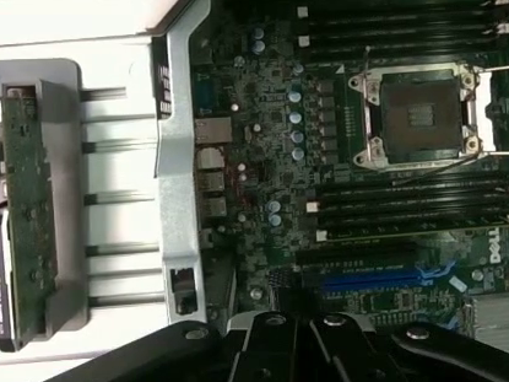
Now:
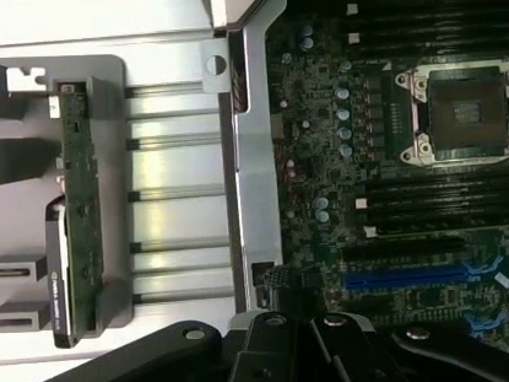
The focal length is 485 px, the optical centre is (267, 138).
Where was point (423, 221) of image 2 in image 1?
[375, 225]
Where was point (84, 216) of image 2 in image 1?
[30, 220]
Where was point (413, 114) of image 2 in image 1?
[366, 117]
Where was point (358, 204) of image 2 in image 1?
[309, 208]
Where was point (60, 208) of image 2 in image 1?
[4, 212]
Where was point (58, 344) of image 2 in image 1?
[2, 348]
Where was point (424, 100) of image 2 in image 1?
[378, 103]
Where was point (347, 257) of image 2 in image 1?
[300, 260]
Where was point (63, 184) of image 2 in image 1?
[5, 188]
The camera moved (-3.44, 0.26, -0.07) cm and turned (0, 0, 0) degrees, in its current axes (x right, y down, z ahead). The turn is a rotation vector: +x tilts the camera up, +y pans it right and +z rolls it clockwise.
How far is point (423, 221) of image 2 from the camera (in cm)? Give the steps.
Same point in image 1: (375, 225)
Lens distortion: small
Without the rotation = (375, 225) rotated by (0, 0, 0) degrees = (375, 225)
Parallax in x = 375 - 423 = -48 px
Pixels from centre = 375 - 267 = 108 px
Depth = (focal length * move right - pixels from centre * move ahead) / parallax = (485 * (-3.44) - 108 * (-0.07)) / (-48) = (-1668.4 - (-7.56)) / (-48) = -1660.84 / (-48) = 34.6 cm
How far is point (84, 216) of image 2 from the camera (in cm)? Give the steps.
Same point in image 1: (30, 220)
Lens distortion: small
Without the rotation = (30, 220) rotated by (0, 0, 0) degrees = (30, 220)
Parallax in x = 30 - 84 = -54 px
Pixels from centre = 30 - 267 = -237 px
Depth = (focal length * move right - pixels from centre * move ahead) / parallax = (485 * (-3.44) - (-237) * (-0.07)) / (-54) = (-1668.4 - 16.59) / (-54) = -1684.99 / (-54) = 31.2 cm
